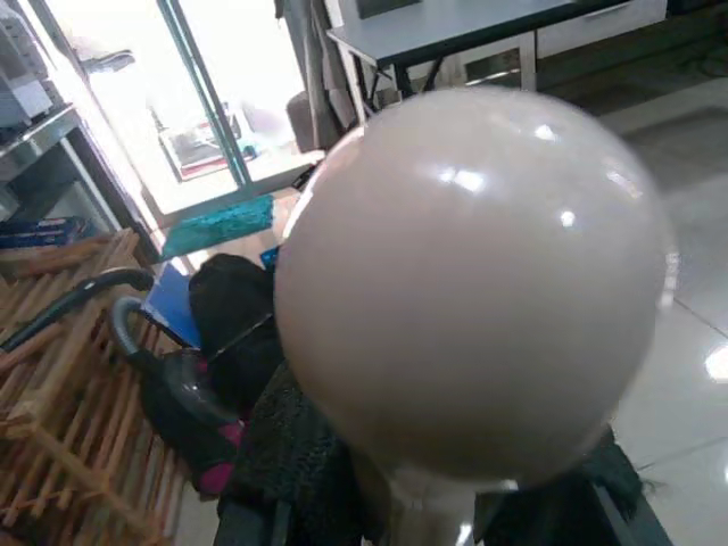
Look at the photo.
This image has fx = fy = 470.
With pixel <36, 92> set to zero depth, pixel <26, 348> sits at -62.2 cm.
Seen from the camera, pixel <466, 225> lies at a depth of 4.9 cm.
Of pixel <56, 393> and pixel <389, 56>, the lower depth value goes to pixel <56, 393>.
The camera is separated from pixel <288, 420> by 6.4 cm.
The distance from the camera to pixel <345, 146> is 6.0 cm.
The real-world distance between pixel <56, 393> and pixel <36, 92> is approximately 110.3 cm.
